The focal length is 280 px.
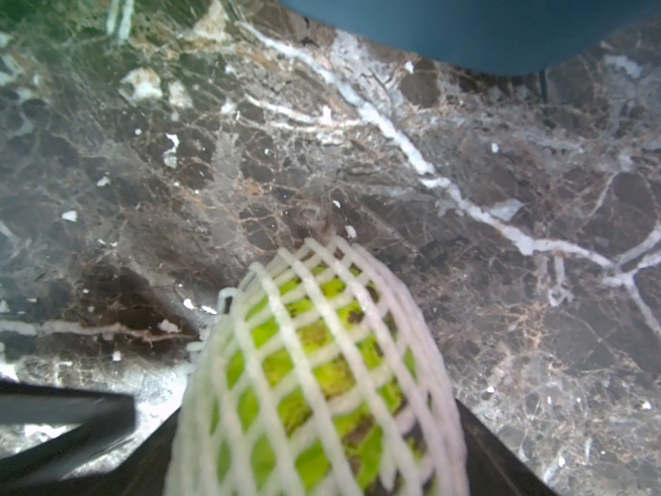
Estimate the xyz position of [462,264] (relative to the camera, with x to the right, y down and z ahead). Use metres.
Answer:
(0.057, 0.007, 0.123)

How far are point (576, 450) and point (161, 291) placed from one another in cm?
20.3

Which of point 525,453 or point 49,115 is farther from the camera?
point 525,453

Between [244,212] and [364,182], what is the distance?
0.051m

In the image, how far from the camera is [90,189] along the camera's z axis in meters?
0.111

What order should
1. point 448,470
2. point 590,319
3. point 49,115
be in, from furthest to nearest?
point 590,319, point 49,115, point 448,470

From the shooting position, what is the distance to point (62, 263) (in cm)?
11.3

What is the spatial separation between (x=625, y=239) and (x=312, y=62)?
0.489 feet

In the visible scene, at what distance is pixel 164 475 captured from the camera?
6.4cm

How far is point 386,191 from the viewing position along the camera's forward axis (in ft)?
0.387

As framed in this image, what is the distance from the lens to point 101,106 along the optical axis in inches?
4.28

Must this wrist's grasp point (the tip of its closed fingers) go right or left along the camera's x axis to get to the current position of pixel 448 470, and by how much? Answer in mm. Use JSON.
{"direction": "right", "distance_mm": 31}

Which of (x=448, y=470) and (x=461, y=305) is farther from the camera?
(x=461, y=305)

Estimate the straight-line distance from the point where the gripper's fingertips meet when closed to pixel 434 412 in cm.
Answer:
4.1

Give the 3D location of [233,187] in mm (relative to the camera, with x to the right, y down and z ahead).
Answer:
(-41, -23, 114)

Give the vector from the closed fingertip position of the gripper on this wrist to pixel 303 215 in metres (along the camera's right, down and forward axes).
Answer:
(-0.007, -0.066, 0.023)

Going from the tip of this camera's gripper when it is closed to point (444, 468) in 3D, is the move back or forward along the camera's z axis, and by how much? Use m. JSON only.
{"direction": "back", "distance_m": 0.031}

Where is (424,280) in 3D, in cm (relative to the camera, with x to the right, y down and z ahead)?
(4.0, 1.3, 12.2)

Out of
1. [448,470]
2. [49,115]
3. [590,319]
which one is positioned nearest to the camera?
[448,470]

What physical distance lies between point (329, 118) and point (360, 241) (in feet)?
0.159

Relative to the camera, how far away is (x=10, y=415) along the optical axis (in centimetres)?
7.3

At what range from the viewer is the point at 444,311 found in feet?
0.407

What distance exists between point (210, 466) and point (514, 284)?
0.128 m

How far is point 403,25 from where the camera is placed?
0.300 ft

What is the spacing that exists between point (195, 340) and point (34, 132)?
10.3 centimetres

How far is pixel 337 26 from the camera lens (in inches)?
4.01

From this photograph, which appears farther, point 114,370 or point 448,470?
point 114,370
